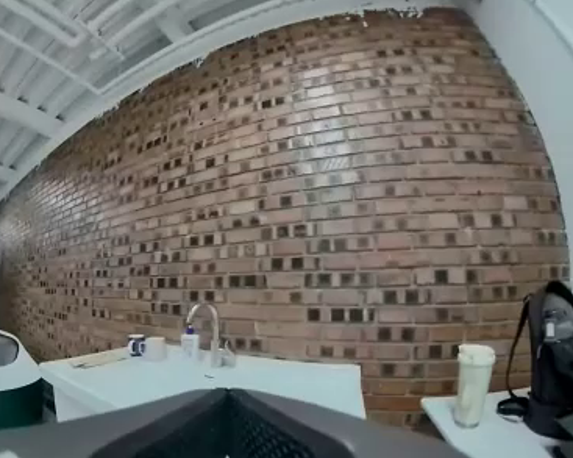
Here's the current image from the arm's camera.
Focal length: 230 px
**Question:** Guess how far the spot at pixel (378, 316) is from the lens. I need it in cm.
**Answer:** 72.2 centimetres

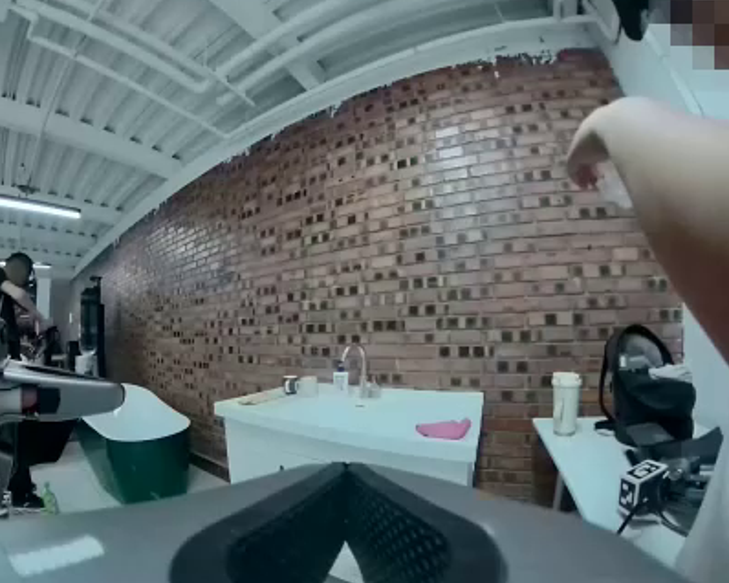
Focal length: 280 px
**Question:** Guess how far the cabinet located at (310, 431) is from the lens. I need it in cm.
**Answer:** 75.1 centimetres

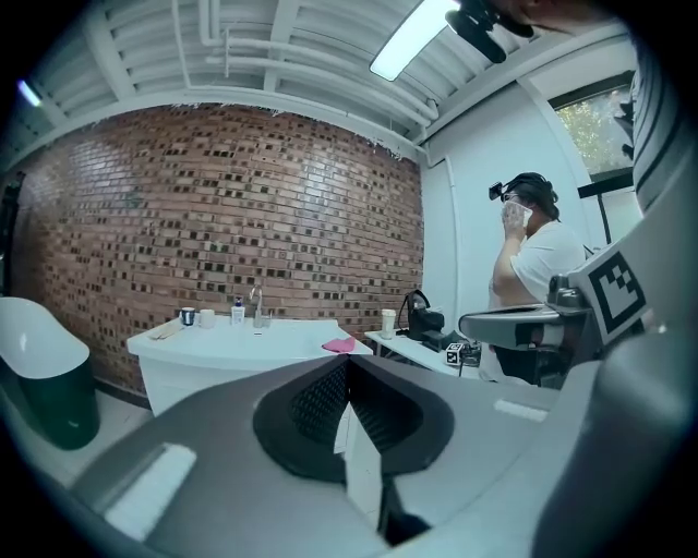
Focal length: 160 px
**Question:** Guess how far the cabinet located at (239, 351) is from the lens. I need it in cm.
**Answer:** 52.4 centimetres

